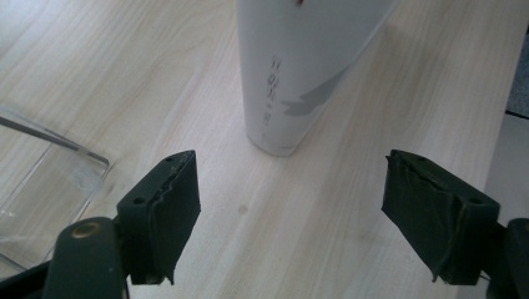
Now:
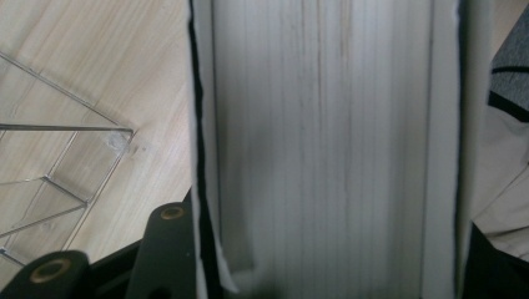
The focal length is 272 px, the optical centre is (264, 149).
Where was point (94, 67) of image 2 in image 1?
[67, 93]
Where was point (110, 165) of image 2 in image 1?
[74, 212]
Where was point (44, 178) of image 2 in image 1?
out of view
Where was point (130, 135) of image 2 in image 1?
[105, 168]
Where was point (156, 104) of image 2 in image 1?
[141, 128]
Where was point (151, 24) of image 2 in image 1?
[138, 44]
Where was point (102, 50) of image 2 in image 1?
[79, 74]
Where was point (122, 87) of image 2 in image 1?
[100, 113]
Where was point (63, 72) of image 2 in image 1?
[27, 102]
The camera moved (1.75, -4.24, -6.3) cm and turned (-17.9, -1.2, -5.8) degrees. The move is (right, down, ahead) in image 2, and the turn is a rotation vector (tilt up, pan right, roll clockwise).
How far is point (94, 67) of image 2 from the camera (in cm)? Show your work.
In image 1: (67, 93)
Lens distortion: small
With the camera's turn undone = (67, 93) rotated by (17.9, 1.2, 5.8) degrees = (61, -26)
Parallax in y = -26 - 67 = -93 px
Pixels from centre = -26 - 149 = -175 px
Depth = (focal length × move down - pixels from centre × move ahead) / parallax = (272 × (-4.24) - (-175) × (-6.3)) / (-93) = (-1153.28 - 1102.5) / (-93) = -2255.78 / (-93) = 24.3 cm
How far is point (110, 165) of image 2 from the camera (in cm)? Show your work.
In image 1: (74, 212)
Lens distortion: small
With the camera's turn undone = (74, 212) rotated by (17.9, 1.2, 5.8) degrees = (84, 107)
Parallax in y = 107 - 165 = -58 px
Pixels from centre = 107 - 149 = -42 px
Depth = (focal length × move down - pixels from centre × move ahead) / parallax = (272 × (-4.24) - (-42) × (-6.3)) / (-58) = (-1153.28 - 264.6) / (-58) = -1417.88 / (-58) = 24.4 cm
